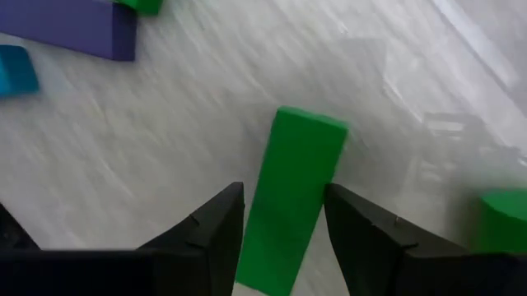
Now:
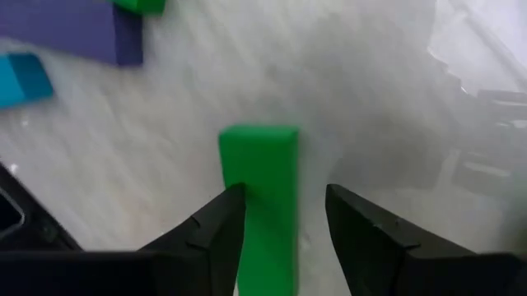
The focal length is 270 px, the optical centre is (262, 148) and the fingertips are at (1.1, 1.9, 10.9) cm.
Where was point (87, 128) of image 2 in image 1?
[72, 124]
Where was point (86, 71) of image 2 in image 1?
[77, 67]
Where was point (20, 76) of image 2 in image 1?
[7, 68]
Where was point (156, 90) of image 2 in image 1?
[147, 87]
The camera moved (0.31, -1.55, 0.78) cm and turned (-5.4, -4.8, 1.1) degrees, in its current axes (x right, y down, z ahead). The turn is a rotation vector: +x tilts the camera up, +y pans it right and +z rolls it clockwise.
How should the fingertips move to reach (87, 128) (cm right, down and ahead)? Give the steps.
Match in image 1: (72, 124)
Lens distortion: small
Corrected for the turn = (72, 124) rotated by (5.4, 4.8, -1.1) degrees = (101, 103)
Parallax in y = 103 - 128 = -25 px
Pixels from centre = 103 - 148 = -45 px
Depth = (focal length * move down - pixels from centre * move ahead) / parallax = (270 * (-1.55) - (-45) * 0.78) / (-25) = (-418.5 - (-35.1)) / (-25) = -383.4 / (-25) = 15.3 cm
Right of the camera = (x - centre x) * depth / focal length = (87 - 262) * 15.3 / 270 = -9.9 cm
Down from the camera = (y - centre y) * depth / focal length = (128 - 148) * 15.3 / 270 = -1.1 cm
Offset = (right, down, depth) - fingertips = (-9.9, -1.1, 15.3) - (1.1, 1.9, 10.9) = (-11.0, -3.0, 4.4) cm
Between the fingers? no
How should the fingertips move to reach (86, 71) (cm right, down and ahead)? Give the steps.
Match in image 1: (77, 67)
Lens distortion: small
Corrected for the turn = (77, 67) rotated by (5.4, 4.8, -1.1) degrees = (102, 47)
Parallax in y = 47 - 71 = -24 px
Pixels from centre = 47 - 148 = -101 px
Depth = (focal length * move down - pixels from centre * move ahead) / parallax = (270 * (-1.55) - (-101) * 0.78) / (-24) = (-418.5 - (-78.78)) / (-24) = -339.72 / (-24) = 14.2 cm
Right of the camera = (x - centre x) * depth / focal length = (86 - 262) * 14.2 / 270 = -9.3 cm
Down from the camera = (y - centre y) * depth / focal length = (71 - 148) * 14.2 / 270 = -4.0 cm
Offset = (right, down, depth) - fingertips = (-9.3, -4.0, 14.2) - (1.1, 1.9, 10.9) = (-10.4, -5.9, 3.3) cm
Between the fingers? no
